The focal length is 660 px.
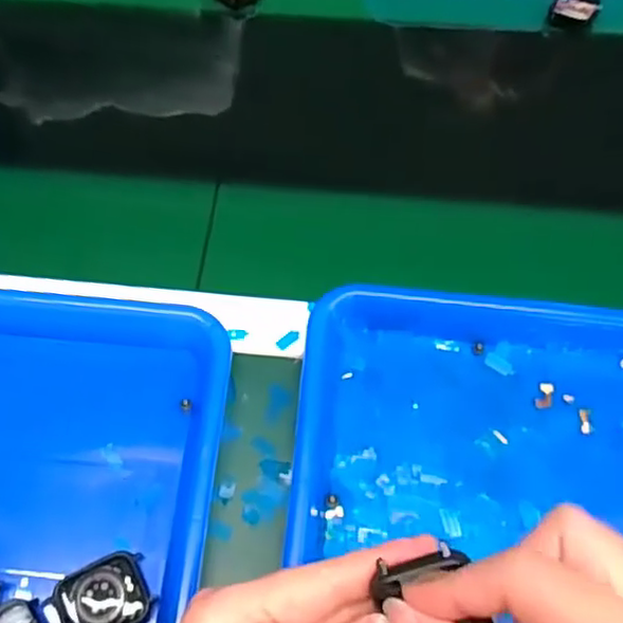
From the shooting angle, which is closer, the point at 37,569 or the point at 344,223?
the point at 37,569

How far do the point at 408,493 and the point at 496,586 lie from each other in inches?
6.02

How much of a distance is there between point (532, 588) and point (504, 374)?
0.212 m

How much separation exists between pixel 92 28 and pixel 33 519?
0.567 m

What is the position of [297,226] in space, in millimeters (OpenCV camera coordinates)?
(-16, -95, 749)

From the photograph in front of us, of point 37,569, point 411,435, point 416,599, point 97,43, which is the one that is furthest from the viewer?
point 97,43

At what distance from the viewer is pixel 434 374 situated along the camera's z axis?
40.2cm

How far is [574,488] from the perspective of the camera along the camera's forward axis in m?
0.371

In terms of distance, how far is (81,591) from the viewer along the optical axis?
32.0 centimetres

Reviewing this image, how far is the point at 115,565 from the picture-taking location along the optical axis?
1.069ft

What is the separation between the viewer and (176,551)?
332mm

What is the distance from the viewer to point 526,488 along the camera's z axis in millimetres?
368

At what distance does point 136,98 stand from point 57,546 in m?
0.585

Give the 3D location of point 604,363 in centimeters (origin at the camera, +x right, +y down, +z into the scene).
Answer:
(17.5, 3.1, 41.2)

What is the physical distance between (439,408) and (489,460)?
0.128ft

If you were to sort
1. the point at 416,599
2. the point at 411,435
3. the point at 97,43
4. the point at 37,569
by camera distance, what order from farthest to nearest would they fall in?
the point at 97,43, the point at 411,435, the point at 37,569, the point at 416,599

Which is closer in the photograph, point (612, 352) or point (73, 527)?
point (73, 527)

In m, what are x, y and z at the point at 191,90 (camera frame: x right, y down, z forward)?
(-0.143, -0.263, 0.785)

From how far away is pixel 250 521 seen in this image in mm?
357

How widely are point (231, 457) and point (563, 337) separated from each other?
0.703ft

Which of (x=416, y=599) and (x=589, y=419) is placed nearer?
(x=416, y=599)

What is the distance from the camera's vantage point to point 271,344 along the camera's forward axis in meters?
0.412

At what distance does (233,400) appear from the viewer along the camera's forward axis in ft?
1.292
